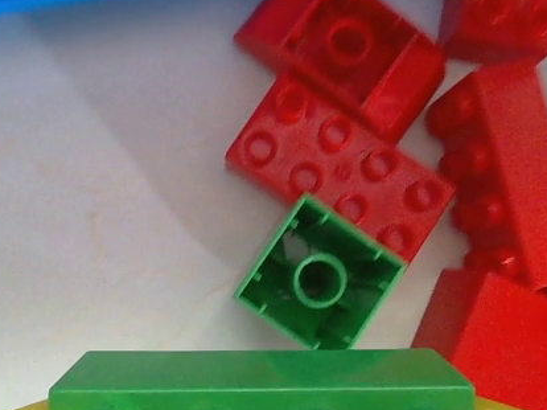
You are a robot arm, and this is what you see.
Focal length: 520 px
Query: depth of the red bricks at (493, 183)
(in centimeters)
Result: Around 15.0 centimeters.
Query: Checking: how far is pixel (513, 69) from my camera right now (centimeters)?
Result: Around 15.1 centimeters.
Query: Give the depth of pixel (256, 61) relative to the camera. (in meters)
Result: Around 0.177 meters.
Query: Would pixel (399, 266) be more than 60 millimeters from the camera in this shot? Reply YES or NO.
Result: YES.
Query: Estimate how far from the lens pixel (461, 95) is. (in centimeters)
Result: Around 15.5 centimeters.
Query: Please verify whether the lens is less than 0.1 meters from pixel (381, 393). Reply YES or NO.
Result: YES.
